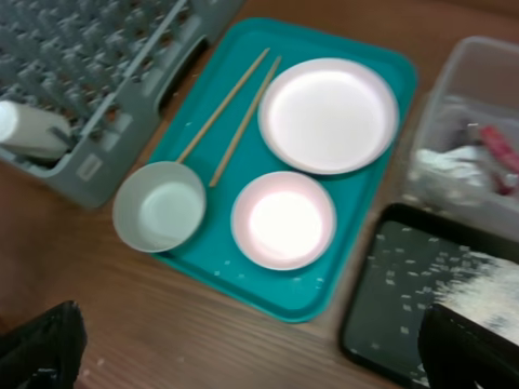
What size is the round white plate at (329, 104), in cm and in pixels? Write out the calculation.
True size ≈ 18.9 cm
Opposite edges: (258, 116), (397, 116)
Size in pixels = 397 - 258 = 139 px
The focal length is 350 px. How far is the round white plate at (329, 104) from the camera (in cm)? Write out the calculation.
Depth = focal length × true size / size in pixels = 350 × 18.9 / 139 = 47.6 cm
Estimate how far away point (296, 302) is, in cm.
42.6
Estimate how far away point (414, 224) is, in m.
0.428
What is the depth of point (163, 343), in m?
0.434
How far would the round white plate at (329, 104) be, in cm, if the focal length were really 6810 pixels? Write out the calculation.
Depth = focal length × true size / size in pixels = 6810 × 18.9 / 139 = 926.0 cm
